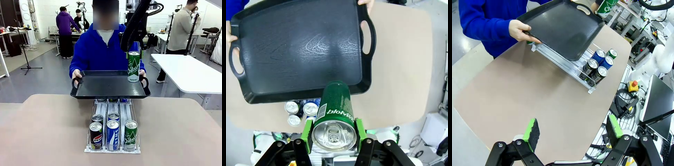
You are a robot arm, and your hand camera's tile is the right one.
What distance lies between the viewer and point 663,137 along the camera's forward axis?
26.92 inches

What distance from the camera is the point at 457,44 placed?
4.589 feet

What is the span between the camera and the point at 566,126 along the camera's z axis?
50.4cm

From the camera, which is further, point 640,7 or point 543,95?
point 640,7

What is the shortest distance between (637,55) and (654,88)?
163.8cm

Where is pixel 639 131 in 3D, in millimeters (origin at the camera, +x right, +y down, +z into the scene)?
(565, 346, 756)

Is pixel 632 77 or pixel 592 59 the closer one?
pixel 592 59

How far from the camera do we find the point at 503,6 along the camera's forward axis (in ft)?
1.575

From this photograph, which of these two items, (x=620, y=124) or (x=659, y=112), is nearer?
(x=620, y=124)

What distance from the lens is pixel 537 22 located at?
496 millimetres

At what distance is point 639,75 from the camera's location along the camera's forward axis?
2.844 feet

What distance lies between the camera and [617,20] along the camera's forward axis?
2.167m

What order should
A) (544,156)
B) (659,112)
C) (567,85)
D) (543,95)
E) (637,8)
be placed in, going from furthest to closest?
1. (637,8)
2. (659,112)
3. (567,85)
4. (543,95)
5. (544,156)

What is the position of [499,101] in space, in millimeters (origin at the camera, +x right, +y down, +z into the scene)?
(-259, 71, 466)

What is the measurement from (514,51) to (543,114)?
0.343 meters

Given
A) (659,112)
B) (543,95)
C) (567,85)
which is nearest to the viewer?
(543,95)

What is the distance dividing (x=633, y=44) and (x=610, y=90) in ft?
6.443

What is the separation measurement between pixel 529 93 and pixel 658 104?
1.017m

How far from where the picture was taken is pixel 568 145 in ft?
1.544

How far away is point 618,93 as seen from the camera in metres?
0.848

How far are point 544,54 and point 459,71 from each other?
1.434m

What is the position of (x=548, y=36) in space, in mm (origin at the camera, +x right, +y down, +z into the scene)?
(-57, -190, 474)

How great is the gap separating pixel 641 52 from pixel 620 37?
1.561 meters
